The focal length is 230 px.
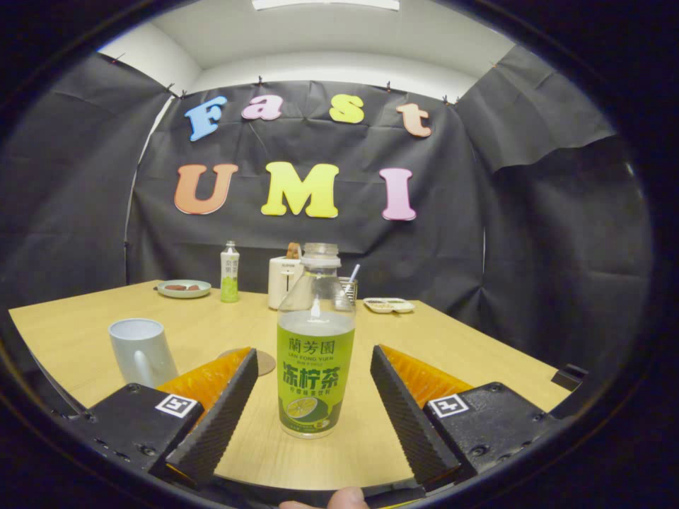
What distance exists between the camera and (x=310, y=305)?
0.469 feet

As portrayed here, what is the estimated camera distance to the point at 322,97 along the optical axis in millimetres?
952

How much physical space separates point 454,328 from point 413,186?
71.6cm

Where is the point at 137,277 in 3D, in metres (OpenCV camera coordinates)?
(-1.026, 0.131, 0.813)

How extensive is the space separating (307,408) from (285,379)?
32 millimetres

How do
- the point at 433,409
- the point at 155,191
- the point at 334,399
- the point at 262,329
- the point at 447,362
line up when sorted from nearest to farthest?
the point at 433,409 < the point at 334,399 < the point at 447,362 < the point at 262,329 < the point at 155,191

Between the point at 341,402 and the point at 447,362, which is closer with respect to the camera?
the point at 341,402

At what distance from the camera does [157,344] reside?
165 mm

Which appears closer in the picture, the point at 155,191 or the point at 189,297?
the point at 189,297

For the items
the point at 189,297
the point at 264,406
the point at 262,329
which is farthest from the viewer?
the point at 189,297

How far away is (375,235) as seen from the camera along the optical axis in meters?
0.951

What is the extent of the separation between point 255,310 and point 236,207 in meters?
0.561

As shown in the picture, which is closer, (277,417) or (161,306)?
(277,417)

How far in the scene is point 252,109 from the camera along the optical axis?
0.913 metres

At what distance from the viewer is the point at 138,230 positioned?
814mm

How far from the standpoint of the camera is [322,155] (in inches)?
37.34

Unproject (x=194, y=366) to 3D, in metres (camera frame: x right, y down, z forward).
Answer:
(-0.214, 0.195, 0.249)

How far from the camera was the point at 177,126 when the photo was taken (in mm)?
863

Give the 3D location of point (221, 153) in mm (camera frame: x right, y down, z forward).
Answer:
(-562, -581, 901)

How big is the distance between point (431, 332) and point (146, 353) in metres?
0.558

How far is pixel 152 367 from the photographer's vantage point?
144mm

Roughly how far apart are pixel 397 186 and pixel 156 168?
1.255 meters

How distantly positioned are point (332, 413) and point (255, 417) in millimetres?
112
